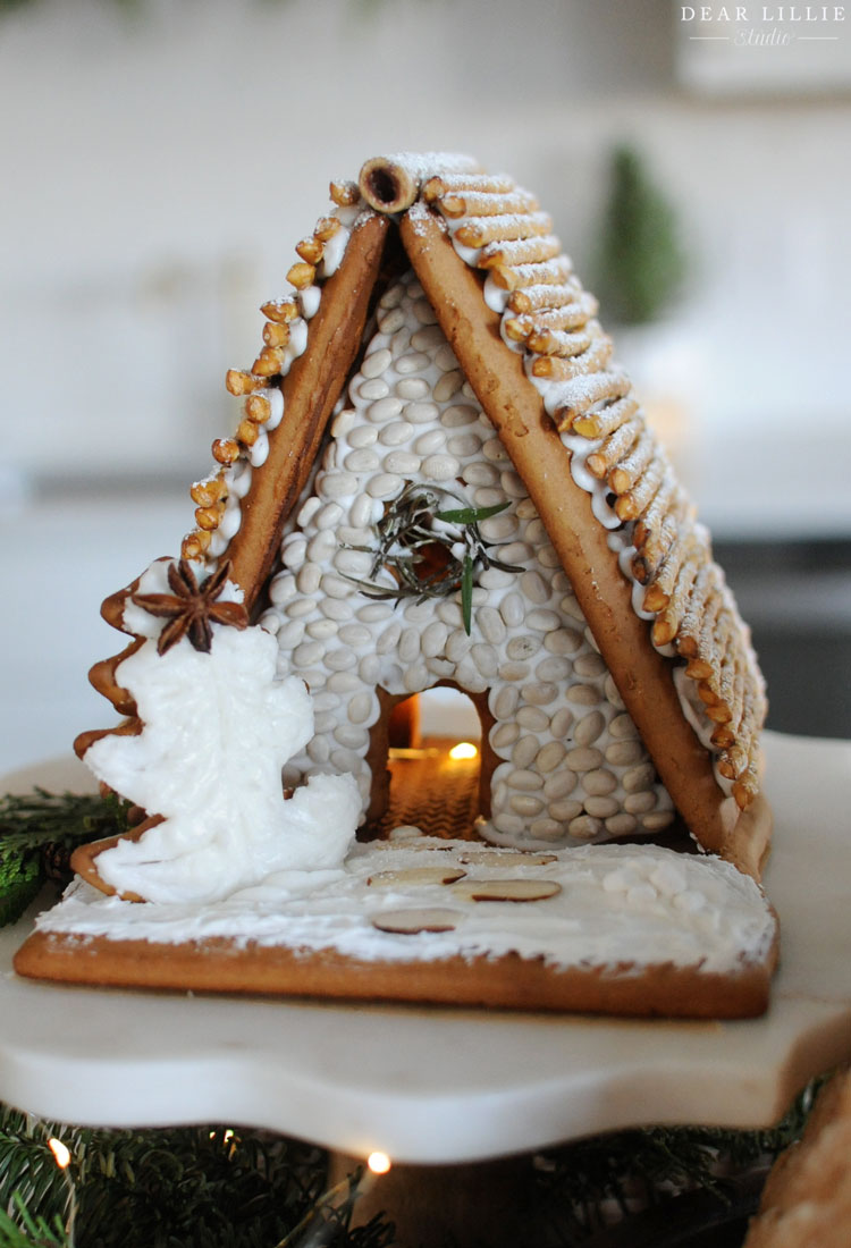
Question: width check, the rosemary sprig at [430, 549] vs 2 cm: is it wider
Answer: Yes.

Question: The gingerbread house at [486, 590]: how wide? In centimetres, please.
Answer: Approximately 16.3 cm.

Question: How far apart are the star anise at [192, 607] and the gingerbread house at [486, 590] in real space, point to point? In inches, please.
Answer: Approximately 3.3 in.

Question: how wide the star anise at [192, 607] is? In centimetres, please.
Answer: Approximately 2.4 cm.

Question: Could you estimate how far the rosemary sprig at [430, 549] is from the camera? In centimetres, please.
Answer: Approximately 49.5 cm.

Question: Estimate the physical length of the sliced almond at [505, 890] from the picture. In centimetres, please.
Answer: Approximately 2.4 cm.

